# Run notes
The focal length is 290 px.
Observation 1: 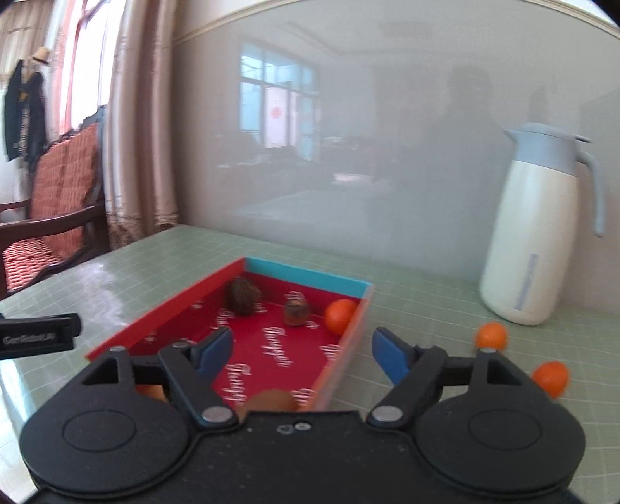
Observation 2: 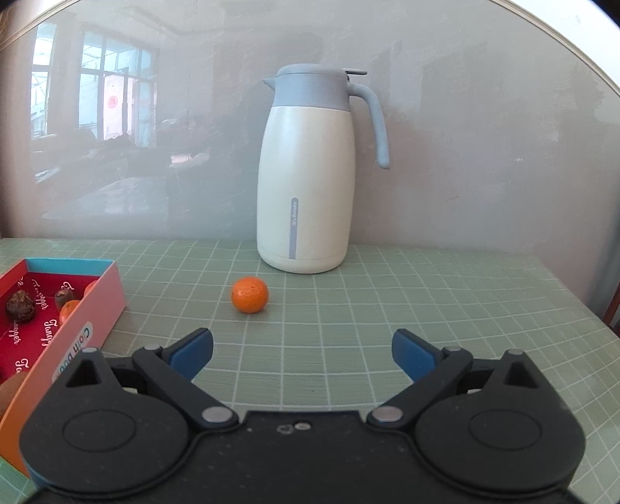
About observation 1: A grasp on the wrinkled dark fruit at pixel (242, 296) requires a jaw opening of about 48 mm.
